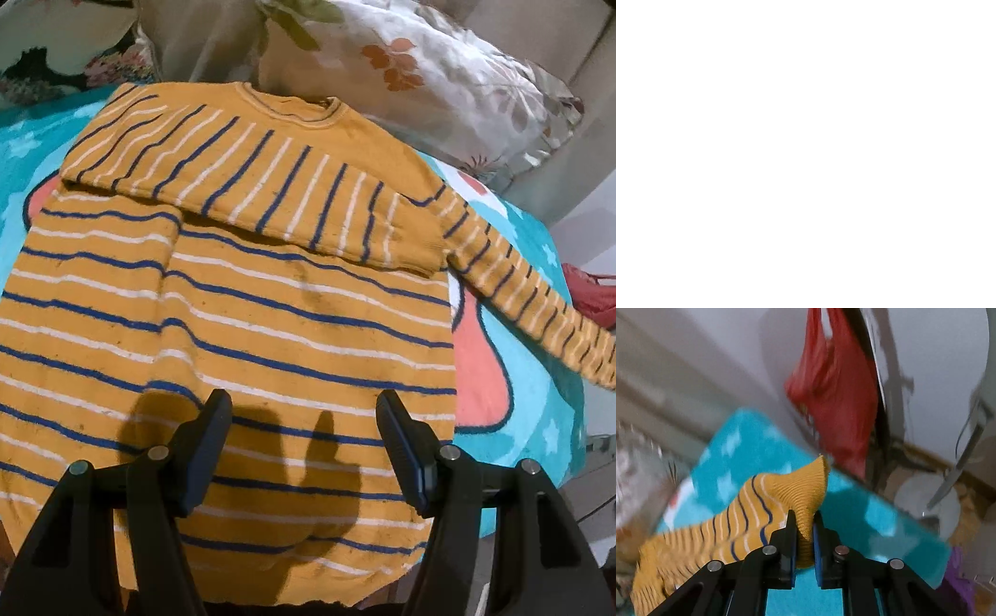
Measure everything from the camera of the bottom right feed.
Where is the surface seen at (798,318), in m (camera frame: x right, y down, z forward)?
(-0.023, -0.530, 0.503)

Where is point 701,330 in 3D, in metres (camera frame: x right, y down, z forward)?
(-0.277, -0.359, 0.321)

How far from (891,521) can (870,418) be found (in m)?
0.395

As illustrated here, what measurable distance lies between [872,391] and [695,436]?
474 mm

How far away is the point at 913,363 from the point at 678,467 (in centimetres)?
82.1

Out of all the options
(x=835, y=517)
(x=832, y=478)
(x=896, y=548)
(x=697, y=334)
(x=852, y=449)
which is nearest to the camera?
(x=896, y=548)

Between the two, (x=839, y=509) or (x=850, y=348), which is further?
(x=850, y=348)

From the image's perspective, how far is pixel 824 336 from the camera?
31.9 centimetres

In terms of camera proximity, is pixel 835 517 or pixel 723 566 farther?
pixel 835 517

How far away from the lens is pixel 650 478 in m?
0.314

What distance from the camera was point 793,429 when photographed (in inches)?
29.24

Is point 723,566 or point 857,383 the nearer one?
point 723,566

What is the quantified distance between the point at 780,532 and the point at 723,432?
37.3 cm

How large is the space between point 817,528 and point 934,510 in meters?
0.895

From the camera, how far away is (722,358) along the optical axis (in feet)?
1.351

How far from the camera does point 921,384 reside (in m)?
0.540

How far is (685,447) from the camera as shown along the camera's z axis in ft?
1.228

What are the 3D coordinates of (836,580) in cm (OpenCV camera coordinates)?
(1.3, 4.9, 6.2)

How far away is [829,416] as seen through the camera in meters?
0.466

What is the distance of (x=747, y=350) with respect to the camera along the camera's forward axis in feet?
1.495

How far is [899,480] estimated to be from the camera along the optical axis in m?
0.865

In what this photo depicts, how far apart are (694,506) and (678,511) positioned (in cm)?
7.2

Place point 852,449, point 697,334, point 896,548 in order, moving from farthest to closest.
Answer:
1. point 852,449
2. point 697,334
3. point 896,548
